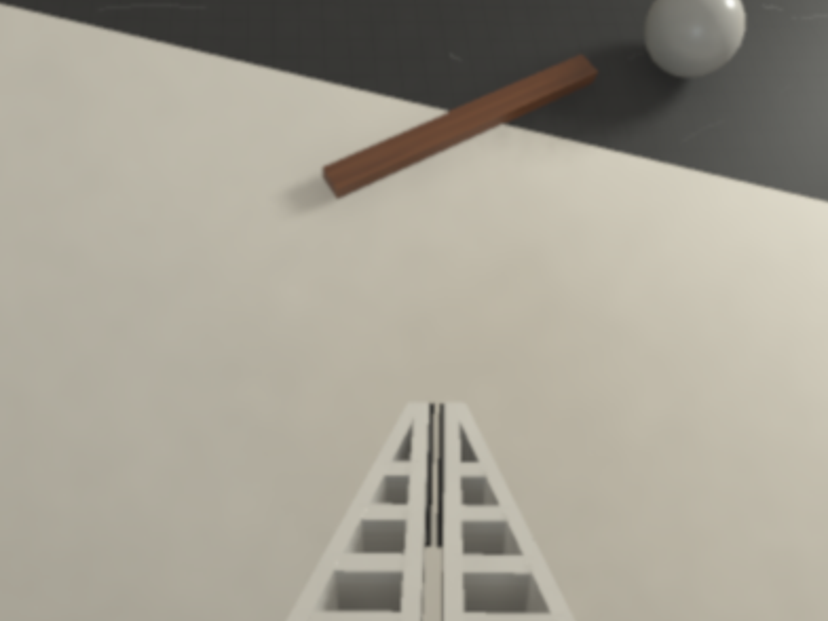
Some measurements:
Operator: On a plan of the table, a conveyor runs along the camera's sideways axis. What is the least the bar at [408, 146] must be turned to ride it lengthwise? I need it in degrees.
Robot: 32
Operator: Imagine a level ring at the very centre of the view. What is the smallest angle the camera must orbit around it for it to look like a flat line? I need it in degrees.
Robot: 67
